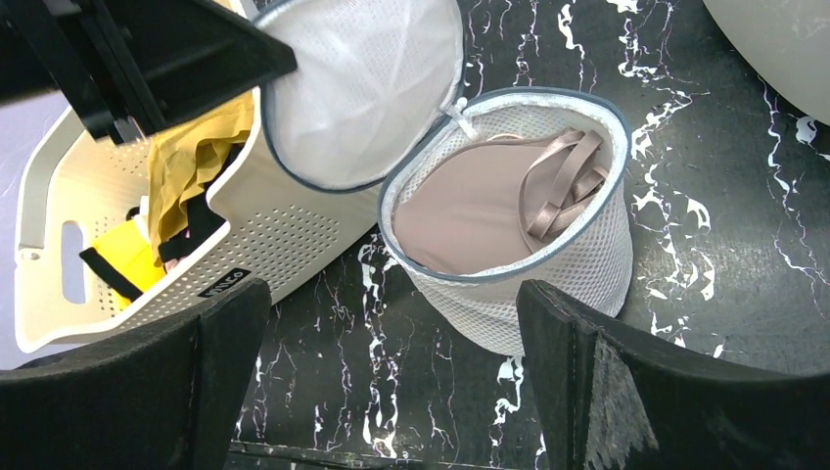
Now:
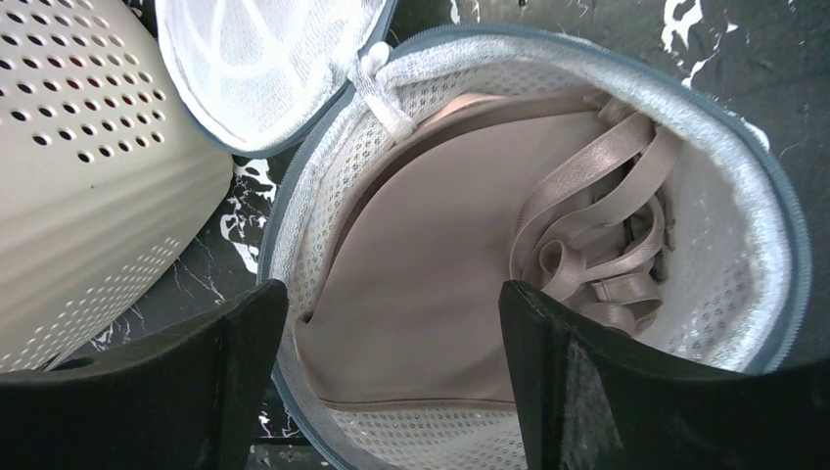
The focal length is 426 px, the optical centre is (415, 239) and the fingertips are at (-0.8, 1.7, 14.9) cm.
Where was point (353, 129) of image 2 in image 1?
[450, 135]
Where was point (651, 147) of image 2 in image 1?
[582, 139]
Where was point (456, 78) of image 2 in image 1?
[503, 118]
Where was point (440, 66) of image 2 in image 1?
[497, 105]
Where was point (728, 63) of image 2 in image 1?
[670, 164]
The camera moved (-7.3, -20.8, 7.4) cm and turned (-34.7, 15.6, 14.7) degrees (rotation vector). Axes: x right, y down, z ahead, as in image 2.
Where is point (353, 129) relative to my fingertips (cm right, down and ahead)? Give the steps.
Same point in image 1: (450, 135)
Lens distortion: small
Corrected for the turn = (450, 135) rotated by (34.7, -15.6, -14.7) degrees = (230, -240)
Shift in y = -240 − 129 = -369 px
Pixels from centre = -240 − 239 = -479 px
Depth = (focal length × move down − pixels from centre × move ahead) / shift = (426 × (-20.8) − (-479) × 7.4) / (-369) = (-8860.8 − (-3544.6)) / (-369) = -5316.2 / (-369) = 14.4 cm
Right of the camera = (x − centre x) × depth / focal length = (353 − 415) × 14.4 / 426 = -2.1 cm
Down from the camera = (y − centre y) × depth / focal length = (129 − 239) × 14.4 / 426 = -3.7 cm
Offset = (right, down, depth) − fingertips = (-2.1, -3.7, 14.4) − (-0.8, 1.7, 14.9) = (-1.3, -5.4, -0.5) cm
Between the fingers? no
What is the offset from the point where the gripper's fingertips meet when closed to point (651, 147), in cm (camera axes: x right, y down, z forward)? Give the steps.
Same point in image 1: (582, 139)
Lens distortion: small
Corrected for the turn = (582, 139) rotated by (34.7, -15.6, -14.7) degrees = (418, -254)
Shift in y = -254 − 147 = -401 px
Pixels from centre = -254 − 239 = -493 px
Depth = (focal length × move down − pixels from centre × move ahead) / shift = (426 × (-20.8) − (-493) × 7.4) / (-401) = (-8860.8 − (-3648.2)) / (-401) = -5212.6 / (-401) = 13.0 cm
Right of the camera = (x − centre x) × depth / focal length = (651 − 415) × 13.0 / 426 = 7.2 cm
Down from the camera = (y − centre y) × depth / focal length = (147 − 239) × 13.0 / 426 = -2.8 cm
Offset = (right, down, depth) − fingertips = (7.2, -2.8, 13.0) − (-0.8, 1.7, 14.9) = (8.0, -4.5, -1.9) cm
Between the fingers? no
